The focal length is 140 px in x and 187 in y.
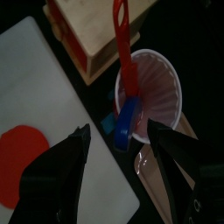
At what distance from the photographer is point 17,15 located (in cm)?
26.2

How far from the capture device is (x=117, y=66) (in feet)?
0.979

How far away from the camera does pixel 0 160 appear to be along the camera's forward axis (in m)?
0.223

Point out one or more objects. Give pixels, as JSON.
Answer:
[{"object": "cup", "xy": [157, 87]}, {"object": "blue handle", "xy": [129, 118]}]

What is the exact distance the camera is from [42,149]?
24.2cm

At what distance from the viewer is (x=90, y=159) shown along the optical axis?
0.257 m

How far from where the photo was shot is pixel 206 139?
314 mm
